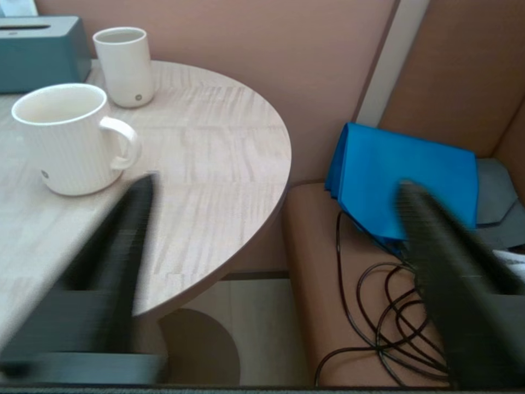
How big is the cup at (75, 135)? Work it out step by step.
Actual size ≈ 12.8 cm
Opposite edges: (45, 87), (108, 186)
Apparent size = √((108 - 45)² + (186 - 87)²) = 117 px
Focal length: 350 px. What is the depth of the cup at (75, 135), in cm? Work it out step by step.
Distance = focal length · actual size / apparent size = 350 · 12.8 / 117 = 38.3 cm
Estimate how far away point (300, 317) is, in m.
0.67
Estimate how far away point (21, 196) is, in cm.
39.5
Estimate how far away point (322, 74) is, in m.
0.77
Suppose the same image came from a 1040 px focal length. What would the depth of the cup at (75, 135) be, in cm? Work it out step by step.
Distance = focal length · actual size / apparent size = 1040 · 12.8 / 117 = 113.8 cm
